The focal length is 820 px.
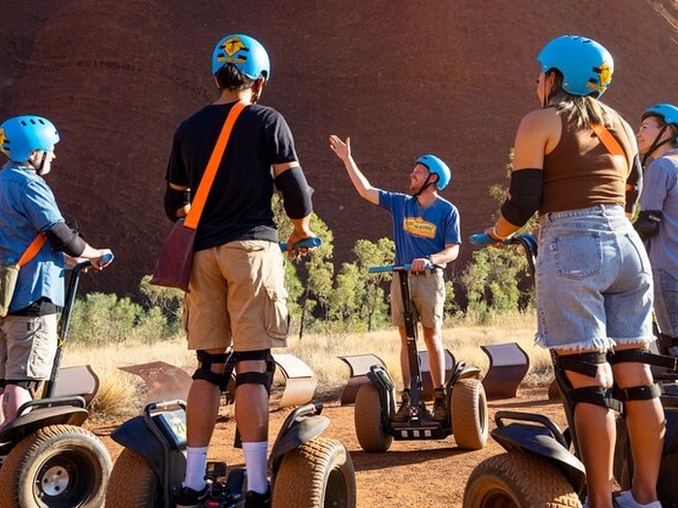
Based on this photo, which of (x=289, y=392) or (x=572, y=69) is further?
(x=289, y=392)

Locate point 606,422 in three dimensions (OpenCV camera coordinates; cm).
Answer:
(109, 68, 330)

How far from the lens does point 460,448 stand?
701 centimetres

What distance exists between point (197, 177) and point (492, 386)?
7.54 metres

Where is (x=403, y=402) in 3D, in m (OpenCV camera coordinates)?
(0.56, 1.28, 7.01)

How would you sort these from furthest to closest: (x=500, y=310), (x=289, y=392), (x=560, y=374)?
(x=500, y=310) > (x=289, y=392) > (x=560, y=374)

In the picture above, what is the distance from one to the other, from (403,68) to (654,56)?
17.1 m

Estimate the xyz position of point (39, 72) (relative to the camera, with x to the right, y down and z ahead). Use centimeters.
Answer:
(-1972, -1198, 5442)

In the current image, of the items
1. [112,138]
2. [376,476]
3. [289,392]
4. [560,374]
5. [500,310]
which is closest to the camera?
[560,374]

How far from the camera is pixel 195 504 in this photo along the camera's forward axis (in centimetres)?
379

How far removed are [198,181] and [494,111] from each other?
4889 centimetres

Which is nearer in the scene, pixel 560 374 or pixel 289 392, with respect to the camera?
pixel 560 374

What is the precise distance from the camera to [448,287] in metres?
34.3

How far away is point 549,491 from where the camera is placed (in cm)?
316

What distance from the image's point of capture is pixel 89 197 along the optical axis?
4699cm

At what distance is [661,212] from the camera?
5.21 metres

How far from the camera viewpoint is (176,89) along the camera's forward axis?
52.5 meters

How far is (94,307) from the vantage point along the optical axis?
93.5 ft

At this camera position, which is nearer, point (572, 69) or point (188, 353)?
point (572, 69)

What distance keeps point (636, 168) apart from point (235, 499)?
2.51 meters

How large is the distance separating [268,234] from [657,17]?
5902cm

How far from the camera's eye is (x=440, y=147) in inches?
1955

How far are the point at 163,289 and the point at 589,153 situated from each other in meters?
32.0
